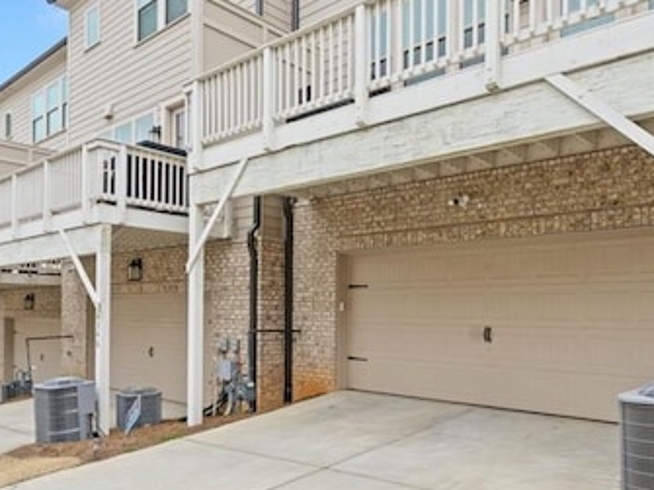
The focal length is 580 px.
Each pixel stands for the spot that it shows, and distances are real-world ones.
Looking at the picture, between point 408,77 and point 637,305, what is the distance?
3640mm

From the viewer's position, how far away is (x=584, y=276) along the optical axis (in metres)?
6.89

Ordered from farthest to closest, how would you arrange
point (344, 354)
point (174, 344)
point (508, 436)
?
point (174, 344) > point (344, 354) > point (508, 436)

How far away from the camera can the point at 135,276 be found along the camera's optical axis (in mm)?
12185

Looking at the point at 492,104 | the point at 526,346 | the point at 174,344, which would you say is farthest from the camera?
the point at 174,344

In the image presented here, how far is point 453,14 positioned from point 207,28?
437 centimetres

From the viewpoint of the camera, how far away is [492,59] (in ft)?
16.3

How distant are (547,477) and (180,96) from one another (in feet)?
30.4

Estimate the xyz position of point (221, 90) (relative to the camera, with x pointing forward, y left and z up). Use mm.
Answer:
(7886, 1392, 1995)

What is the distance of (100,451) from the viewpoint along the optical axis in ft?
22.2

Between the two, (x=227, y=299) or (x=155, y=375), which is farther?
(x=155, y=375)

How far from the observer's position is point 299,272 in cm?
940

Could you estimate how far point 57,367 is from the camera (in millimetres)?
15494

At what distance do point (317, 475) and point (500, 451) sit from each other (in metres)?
1.85

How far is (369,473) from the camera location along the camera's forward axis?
5023mm

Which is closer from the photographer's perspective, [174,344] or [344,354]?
[344,354]

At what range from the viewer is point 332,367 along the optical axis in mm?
8803

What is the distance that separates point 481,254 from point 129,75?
863cm

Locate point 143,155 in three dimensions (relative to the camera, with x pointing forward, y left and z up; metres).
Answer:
(9.14, 2.84, 1.35)

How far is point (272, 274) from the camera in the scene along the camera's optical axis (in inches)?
365

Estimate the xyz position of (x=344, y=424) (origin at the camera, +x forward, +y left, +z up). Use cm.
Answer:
(692, -21, -222)

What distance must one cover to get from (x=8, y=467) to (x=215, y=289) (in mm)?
4215

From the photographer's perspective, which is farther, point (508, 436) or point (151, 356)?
point (151, 356)
